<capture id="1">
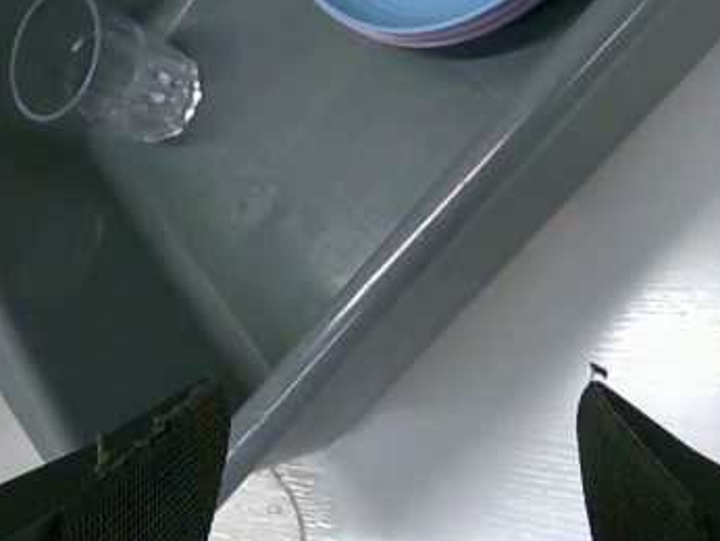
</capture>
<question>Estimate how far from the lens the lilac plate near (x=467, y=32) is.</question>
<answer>416 millimetres</answer>
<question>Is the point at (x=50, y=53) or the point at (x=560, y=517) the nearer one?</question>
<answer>the point at (x=560, y=517)</answer>
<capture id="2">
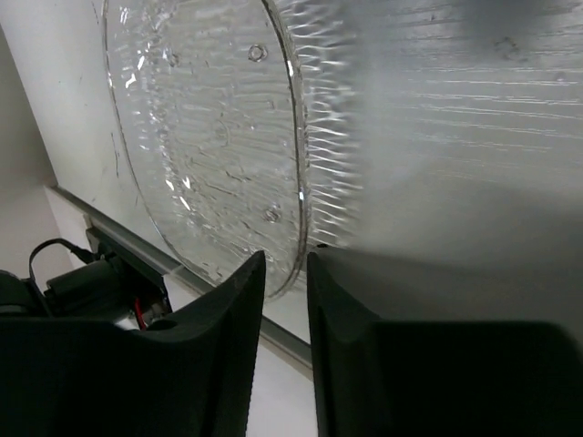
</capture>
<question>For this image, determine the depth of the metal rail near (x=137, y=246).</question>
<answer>312 millimetres</answer>
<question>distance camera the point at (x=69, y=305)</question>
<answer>301 millimetres</answer>
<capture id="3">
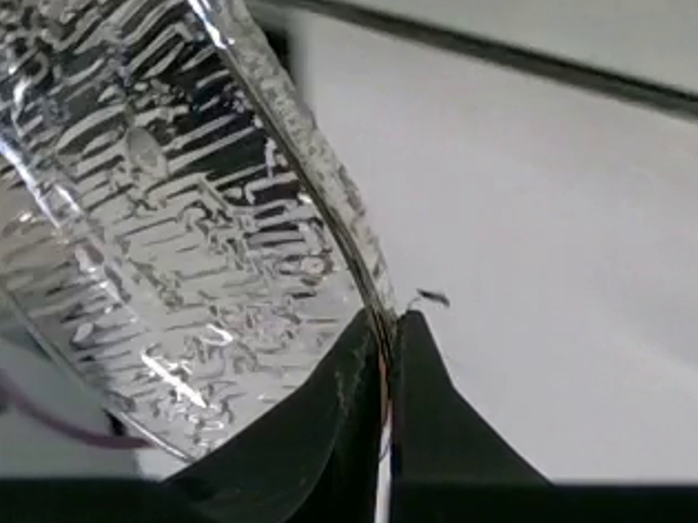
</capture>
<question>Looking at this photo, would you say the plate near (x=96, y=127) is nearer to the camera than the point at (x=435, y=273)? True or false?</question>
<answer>true</answer>
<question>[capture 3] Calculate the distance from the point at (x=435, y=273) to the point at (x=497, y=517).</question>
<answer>383 millimetres</answer>
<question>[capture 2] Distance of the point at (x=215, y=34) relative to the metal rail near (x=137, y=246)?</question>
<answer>223 millimetres</answer>
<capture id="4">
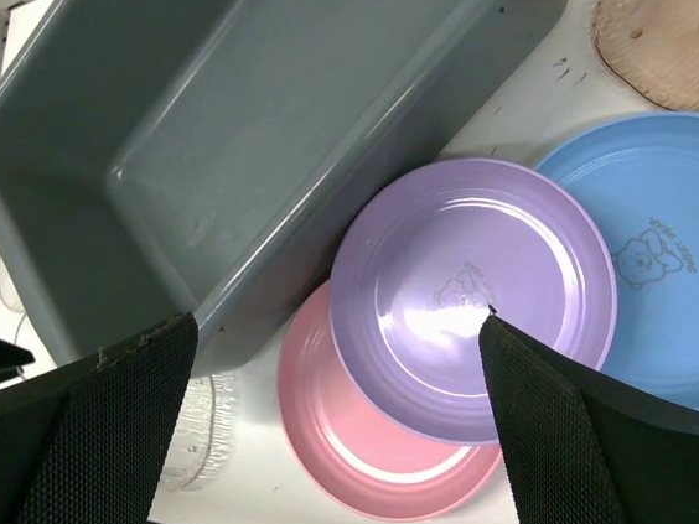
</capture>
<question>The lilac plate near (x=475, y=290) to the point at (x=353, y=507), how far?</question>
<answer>193 millimetres</answer>
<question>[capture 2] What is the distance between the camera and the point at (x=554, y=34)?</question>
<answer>71 millimetres</answer>
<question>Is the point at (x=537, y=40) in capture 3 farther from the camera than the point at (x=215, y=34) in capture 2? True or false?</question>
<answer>true</answer>
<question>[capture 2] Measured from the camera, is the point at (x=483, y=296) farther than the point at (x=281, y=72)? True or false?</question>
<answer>false</answer>
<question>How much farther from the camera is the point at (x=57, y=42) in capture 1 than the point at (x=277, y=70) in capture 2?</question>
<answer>414 millimetres</answer>
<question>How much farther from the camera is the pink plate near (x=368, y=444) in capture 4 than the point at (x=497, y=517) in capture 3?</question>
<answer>367 millimetres</answer>
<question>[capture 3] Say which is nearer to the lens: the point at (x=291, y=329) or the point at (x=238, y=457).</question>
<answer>the point at (x=238, y=457)</answer>
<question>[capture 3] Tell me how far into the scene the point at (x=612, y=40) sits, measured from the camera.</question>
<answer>292 millimetres</answer>
